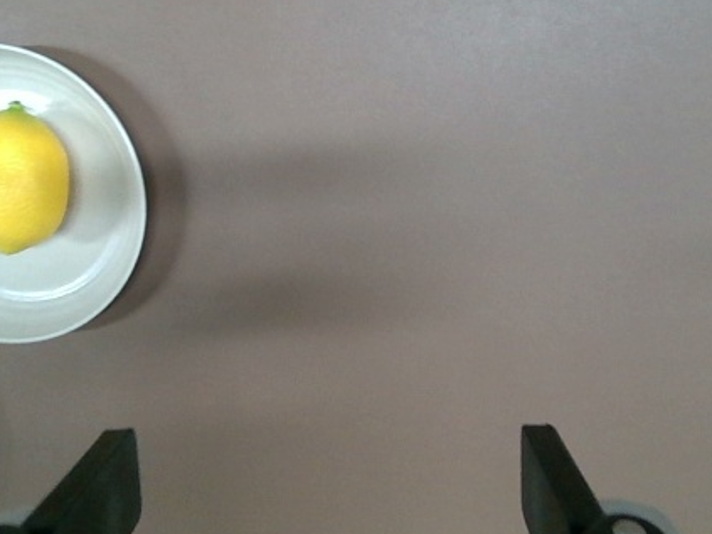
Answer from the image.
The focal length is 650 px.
Input: How far would my fingertips travel in a straight line to get to the lemon? Answer in cm. Number only.
Output: 30
Input: Looking at the gripper, is the plate located at [42, 292] off to its left or its right?
Output: left
Input: Along the viewing direction, how far away is the plate located at [42, 292]? Answer in cm. Number only.
Output: 45
